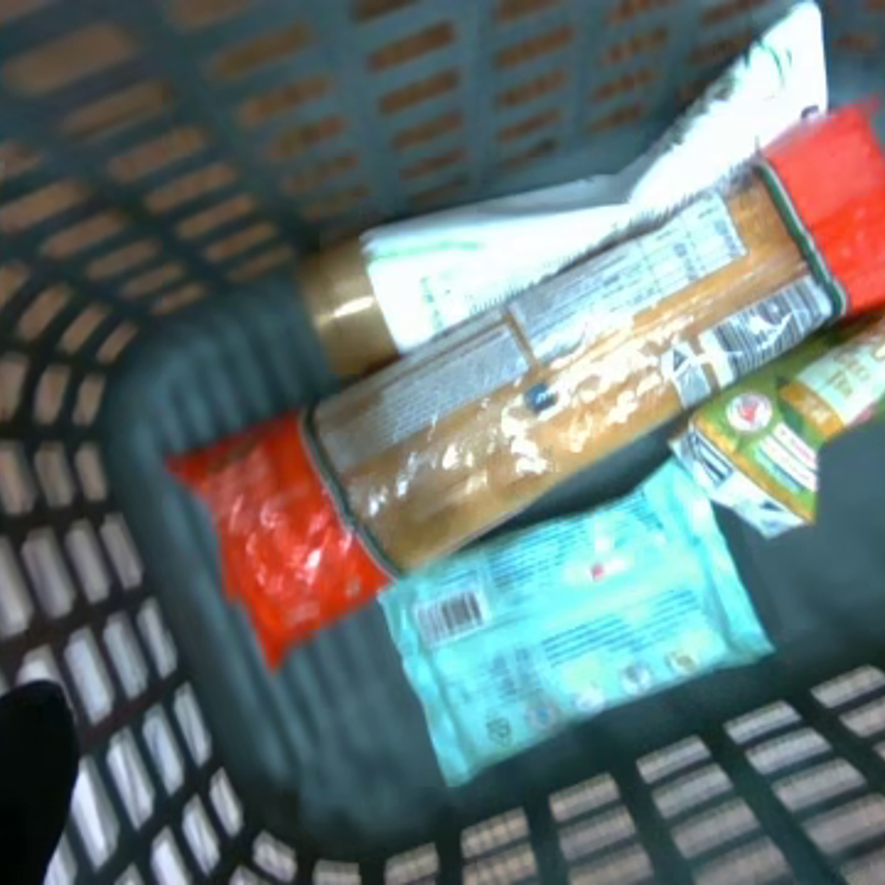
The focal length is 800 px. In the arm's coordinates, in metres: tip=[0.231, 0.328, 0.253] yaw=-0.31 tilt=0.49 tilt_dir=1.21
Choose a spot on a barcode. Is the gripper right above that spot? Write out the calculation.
Barcode: at (453, 615)
Where the gripper would land: (463, 548)
Error right in the picture ~ -0.004 m
Error up in the picture ~ -0.027 m
Picture right, in the arm's axes = (cos(yaw), sin(yaw)) = (cos(-0.31), sin(-0.31)) = (0.952, -0.305)
Picture up, in the arm's axes = (-sin(yaw), cos(yaw)) = (0.305, 0.952)
Move = error right * picture right + error up * picture up = -0.004 * (0.952, -0.305) + (-0.027) * (0.305, 0.952) = (-0.012, -0.024) m
Target = tip + move = (0.231, 0.328) + (-0.012, -0.024) = (0.219, 0.304) m
Distance to move = sqrt((-0.012)**2 + (-0.024)**2) = 0.027 m
Lined up (within 0.02 m)? 0.027 >= 0.02, so no
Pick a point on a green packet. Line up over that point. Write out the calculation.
Green packet: at (583, 613)
Where the gripper would land: (463, 548)
Error right in the picture ~ 0.048 m
Error up in the picture ~ -0.026 m
Picture right, in the arm's axes = (cos(yaw), sin(yaw)) = (cos(-0.31), sin(-0.31)) = (0.952, -0.305)
Picture up, in the arm's axes = (-sin(yaw), cos(yaw)) = (0.305, 0.952)
Move = error right * picture right + error up * picture up = 0.048 * (0.952, -0.305) + (-0.026) * (0.305, 0.952) = (0.038, -0.039) m
Target = tip + move = (0.231, 0.328) + (0.038, -0.039) = (0.269, 0.289) m
Distance to move = sqrt(0.038**2 + (-0.039)**2) = 0.054 m
Lined up to begin with (within 0.02 m)? 0.054 >= 0.02, so no
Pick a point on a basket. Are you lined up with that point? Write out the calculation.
Basket: at (20, 185)
Where the gripper would land: (463, 548)
Error right in the picture ~ -0.108 m
Error up in the picture ~ 0.098 m
Picture right, in the arm's axes = (cos(yaw), sin(yaw)) = (cos(-0.31), sin(-0.31)) = (0.952, -0.305)
Picture up, in the arm's axes = (-sin(yaw), cos(yaw)) = (0.305, 0.952)
Move = error right * picture right + error up * picture up = -0.108 * (0.952, -0.305) + 0.098 * (0.305, 0.952) = (-0.073, 0.126) m
Target = tip + move = (0.231, 0.328) + (-0.073, 0.126) = (0.158, 0.454) m
Distance to move = sqrt((-0.073)**2 + 0.126**2) = 0.146 m
Lined up (within 0.02 m)? 0.146 >= 0.02, so no
